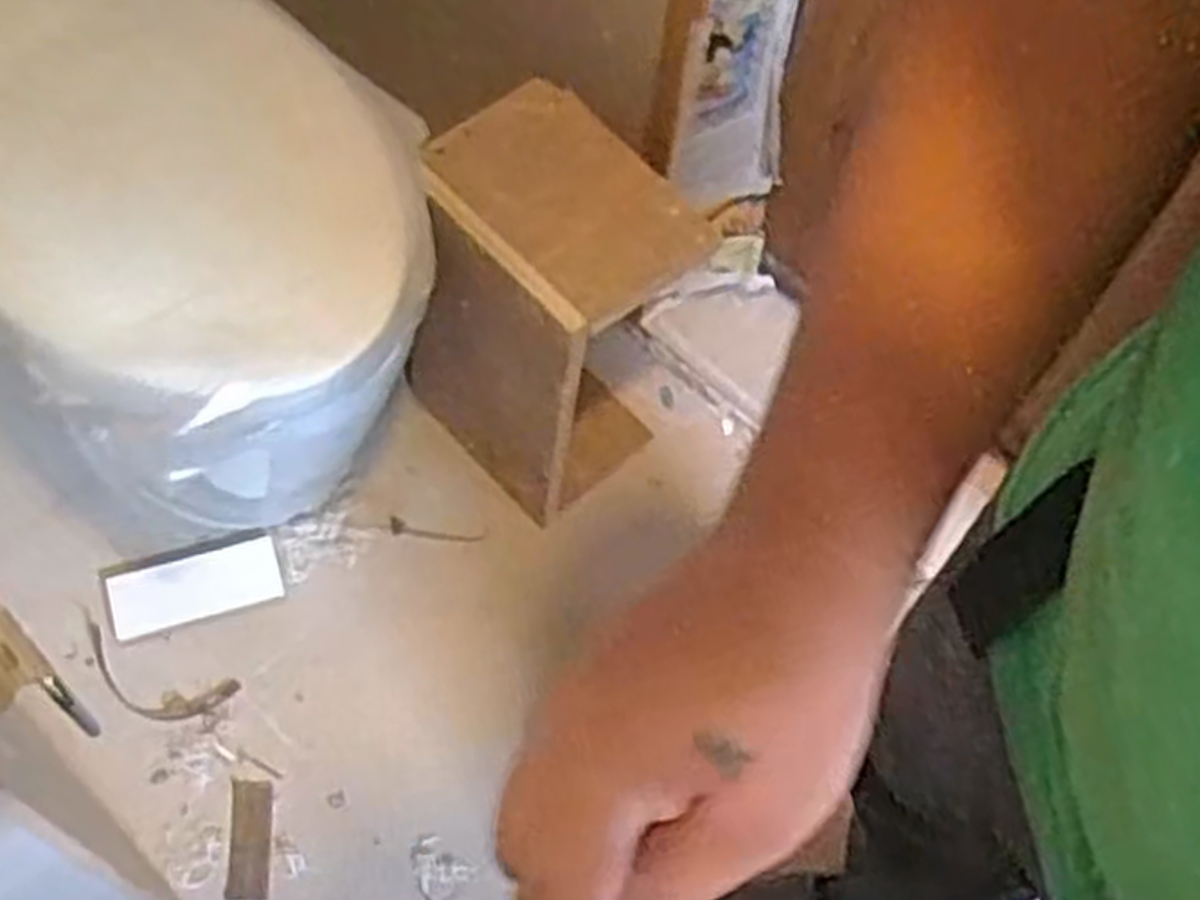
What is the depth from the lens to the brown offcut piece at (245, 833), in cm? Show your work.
Edges: (254, 778), (245, 899)
Physical size across the view ≈ 12.4 cm
Size in the image = sqrt((254 - 245)^2 + (899 - 778)^2) = 121 px
Focal length ≈ 1260 px
Depth = focal length * physical size / size in the image = 1260 * 12.4 / 121 = 129.1 cm
